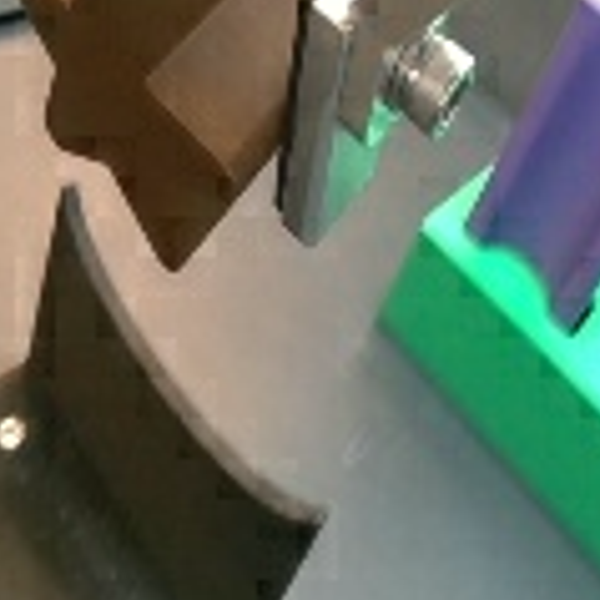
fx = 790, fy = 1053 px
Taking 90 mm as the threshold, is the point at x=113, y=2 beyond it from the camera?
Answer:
yes
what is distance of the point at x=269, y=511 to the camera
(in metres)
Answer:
approx. 0.241 m
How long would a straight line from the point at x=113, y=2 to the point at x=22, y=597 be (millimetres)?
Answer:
approx. 180 mm
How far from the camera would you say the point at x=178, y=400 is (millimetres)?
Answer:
approx. 259 mm
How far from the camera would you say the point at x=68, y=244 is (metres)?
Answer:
approx. 0.267 m
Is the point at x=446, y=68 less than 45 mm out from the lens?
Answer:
no
